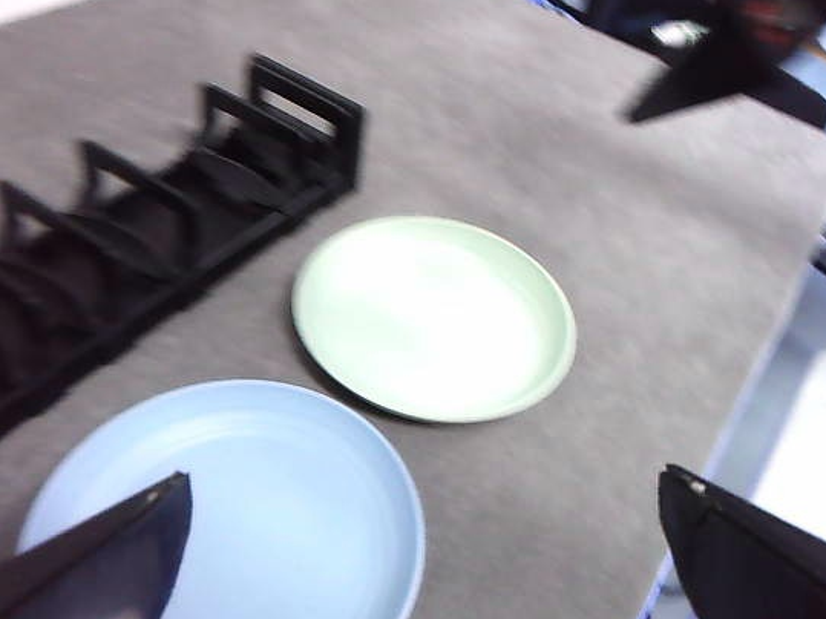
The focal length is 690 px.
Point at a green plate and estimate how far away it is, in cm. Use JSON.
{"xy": [434, 317], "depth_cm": 51.9}
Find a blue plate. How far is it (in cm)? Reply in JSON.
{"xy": [230, 537], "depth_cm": 38.4}
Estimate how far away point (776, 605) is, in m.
0.083
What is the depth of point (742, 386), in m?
0.522
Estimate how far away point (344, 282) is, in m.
0.521
